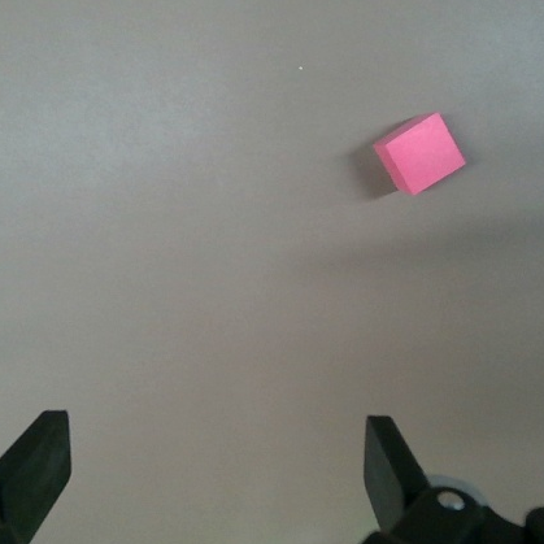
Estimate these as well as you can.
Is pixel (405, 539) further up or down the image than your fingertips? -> In the image, pixel (405, 539) appears further down.
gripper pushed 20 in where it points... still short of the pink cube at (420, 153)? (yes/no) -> no
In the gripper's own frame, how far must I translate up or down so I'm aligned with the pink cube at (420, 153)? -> Go 5.2 in up.
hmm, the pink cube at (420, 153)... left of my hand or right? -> My answer: right.
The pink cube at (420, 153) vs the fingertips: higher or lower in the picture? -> The pink cube at (420, 153) is higher in the picture.
